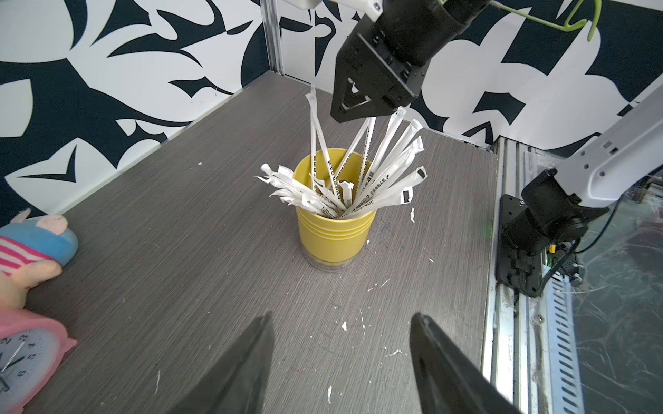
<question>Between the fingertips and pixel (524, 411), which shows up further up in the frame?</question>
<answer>the fingertips</answer>
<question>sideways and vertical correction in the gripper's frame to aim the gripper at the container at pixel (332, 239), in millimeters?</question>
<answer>6 millimeters left; 87 millimeters down</answer>
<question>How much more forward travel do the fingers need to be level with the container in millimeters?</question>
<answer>177 millimeters</answer>
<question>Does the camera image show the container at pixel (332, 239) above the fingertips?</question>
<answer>yes</answer>
